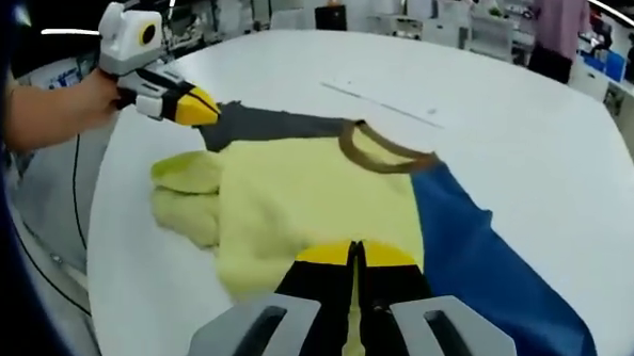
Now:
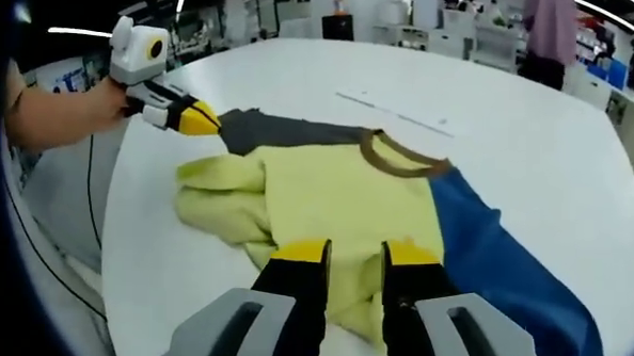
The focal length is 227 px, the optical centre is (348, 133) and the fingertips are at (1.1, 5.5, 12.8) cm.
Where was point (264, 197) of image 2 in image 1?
[234, 197]
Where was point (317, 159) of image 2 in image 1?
[295, 153]
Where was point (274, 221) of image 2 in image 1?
[247, 221]
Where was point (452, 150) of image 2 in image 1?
[441, 145]
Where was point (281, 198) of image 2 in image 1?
[256, 197]
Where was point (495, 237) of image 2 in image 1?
[485, 240]
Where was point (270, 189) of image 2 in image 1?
[243, 187]
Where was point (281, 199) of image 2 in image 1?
[256, 198]
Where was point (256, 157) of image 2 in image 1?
[230, 152]
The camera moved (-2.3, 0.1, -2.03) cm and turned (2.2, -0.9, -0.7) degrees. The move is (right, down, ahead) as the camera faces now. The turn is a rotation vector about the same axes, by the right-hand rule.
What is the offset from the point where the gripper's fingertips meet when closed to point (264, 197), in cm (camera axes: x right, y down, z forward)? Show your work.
Match in image 1: (234, 197)
Lens distortion: too large to triangulate
Depth ≈ 21.8 cm
Right of the camera ≈ -8.8 cm
Down from the camera ≈ 6.7 cm
Offset = (right, down, depth) - fingertips = (-8.8, 6.7, 21.8) - (1.1, 5.5, 12.8) = (-9.9, 1.2, 9.0) cm
Between the fingers? no
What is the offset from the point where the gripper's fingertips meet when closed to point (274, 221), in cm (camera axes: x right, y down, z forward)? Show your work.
Match in image 1: (247, 221)
Lens distortion: too large to triangulate
Depth ≈ 18.5 cm
Right of the camera ≈ -6.6 cm
Down from the camera ≈ 7.8 cm
Offset = (right, down, depth) - fingertips = (-6.6, 7.8, 18.5) - (1.1, 5.5, 12.8) = (-7.7, 2.3, 5.7) cm
Between the fingers? no
